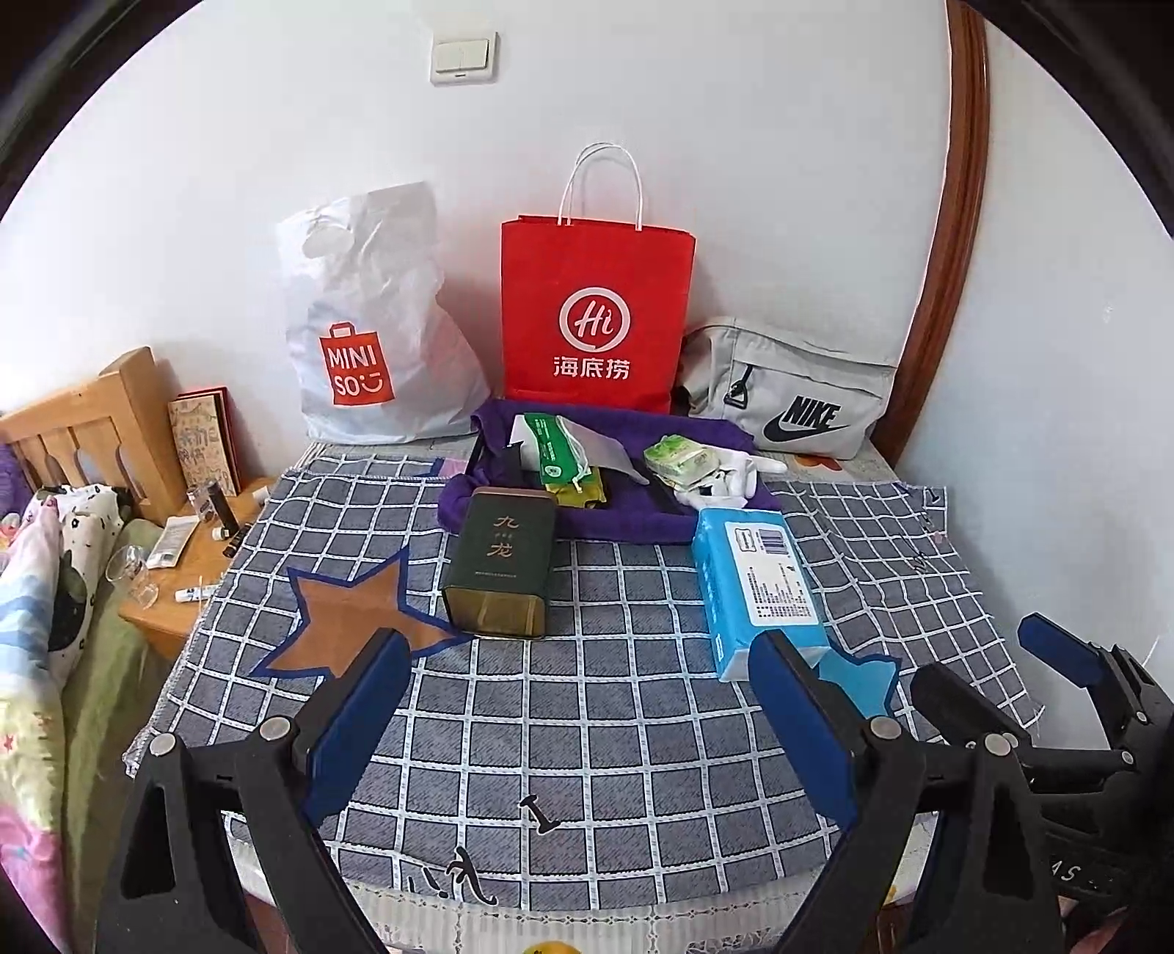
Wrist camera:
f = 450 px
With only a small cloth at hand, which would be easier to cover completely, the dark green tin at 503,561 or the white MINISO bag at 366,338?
the dark green tin
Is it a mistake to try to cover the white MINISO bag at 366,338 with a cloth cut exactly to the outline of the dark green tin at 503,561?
yes
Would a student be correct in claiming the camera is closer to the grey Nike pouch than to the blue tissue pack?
no
